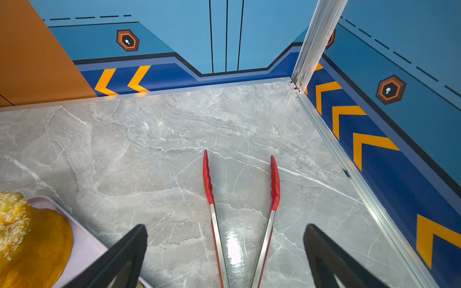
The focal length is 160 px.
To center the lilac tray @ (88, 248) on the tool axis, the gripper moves 19.6 centimetres left and 14.3 centimetres down.
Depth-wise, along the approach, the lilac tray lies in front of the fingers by 7.7 centimetres.
